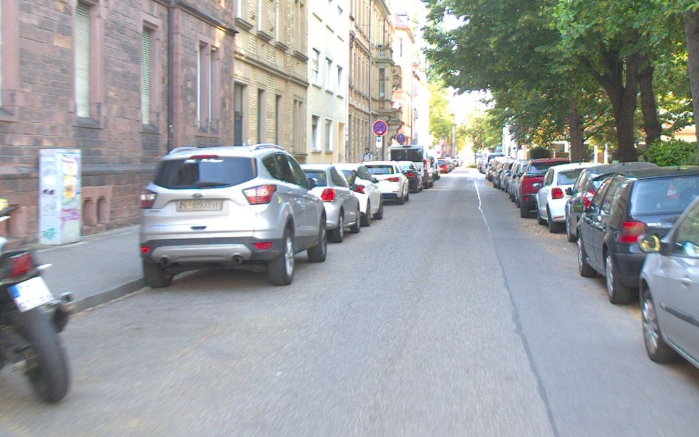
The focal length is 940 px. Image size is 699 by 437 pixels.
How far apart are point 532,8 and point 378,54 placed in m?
34.6

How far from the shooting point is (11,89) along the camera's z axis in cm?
1400

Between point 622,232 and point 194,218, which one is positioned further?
point 194,218

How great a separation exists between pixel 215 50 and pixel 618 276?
1600 centimetres

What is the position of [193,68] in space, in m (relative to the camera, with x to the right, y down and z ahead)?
(-3.63, -3.34, 22.03)

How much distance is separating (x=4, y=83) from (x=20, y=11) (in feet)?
3.39

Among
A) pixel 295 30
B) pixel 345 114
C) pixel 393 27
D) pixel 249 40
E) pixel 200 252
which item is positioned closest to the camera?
pixel 200 252

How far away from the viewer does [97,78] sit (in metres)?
17.2

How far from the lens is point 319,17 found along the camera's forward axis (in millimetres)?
40254

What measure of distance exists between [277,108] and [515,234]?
48.0ft

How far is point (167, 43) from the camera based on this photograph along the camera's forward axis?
20.8 meters

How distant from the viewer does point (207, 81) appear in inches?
920

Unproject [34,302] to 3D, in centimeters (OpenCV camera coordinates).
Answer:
(-195, 49, 597)

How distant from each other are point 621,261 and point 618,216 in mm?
529

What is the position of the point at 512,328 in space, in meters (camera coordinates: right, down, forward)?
(1.55, 0.99, 8.96)

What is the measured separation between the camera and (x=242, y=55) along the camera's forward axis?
26919 mm

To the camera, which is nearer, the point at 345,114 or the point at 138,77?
the point at 138,77

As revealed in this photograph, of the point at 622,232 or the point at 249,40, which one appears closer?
the point at 622,232

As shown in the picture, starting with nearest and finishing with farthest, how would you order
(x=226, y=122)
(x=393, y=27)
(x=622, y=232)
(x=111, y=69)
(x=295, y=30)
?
(x=622, y=232) < (x=111, y=69) < (x=226, y=122) < (x=295, y=30) < (x=393, y=27)

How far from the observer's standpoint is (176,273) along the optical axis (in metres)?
11.8

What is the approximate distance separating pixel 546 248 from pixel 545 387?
34.3 feet

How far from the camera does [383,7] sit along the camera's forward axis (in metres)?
69.6

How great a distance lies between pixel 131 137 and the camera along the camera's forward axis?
1876cm
